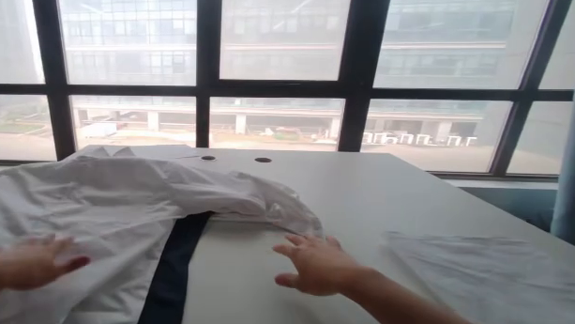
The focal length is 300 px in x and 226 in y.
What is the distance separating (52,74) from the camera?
1.28 m

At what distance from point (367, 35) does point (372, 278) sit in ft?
5.15

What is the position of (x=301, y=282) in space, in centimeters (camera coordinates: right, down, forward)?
(1.0, 19.6, 43.3)

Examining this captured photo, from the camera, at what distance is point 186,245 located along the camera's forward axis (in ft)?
1.80

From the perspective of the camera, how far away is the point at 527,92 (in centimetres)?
209.1

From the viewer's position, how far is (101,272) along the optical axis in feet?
1.37

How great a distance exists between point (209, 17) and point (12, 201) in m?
1.32

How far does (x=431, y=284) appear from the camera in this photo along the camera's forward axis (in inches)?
22.07

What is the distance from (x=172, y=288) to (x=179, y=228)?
153 mm

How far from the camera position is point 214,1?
1263 millimetres

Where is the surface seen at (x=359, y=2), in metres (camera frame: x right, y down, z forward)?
(0.351, -1.038, 1.488)

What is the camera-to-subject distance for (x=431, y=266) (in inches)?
23.78

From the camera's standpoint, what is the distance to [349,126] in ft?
5.85

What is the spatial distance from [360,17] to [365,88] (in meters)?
0.47

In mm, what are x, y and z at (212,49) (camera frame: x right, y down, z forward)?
(-350, -725, 1337)

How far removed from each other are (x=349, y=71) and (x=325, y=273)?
1511mm

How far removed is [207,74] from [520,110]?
6.231 feet

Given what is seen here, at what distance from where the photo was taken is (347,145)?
185.8 centimetres
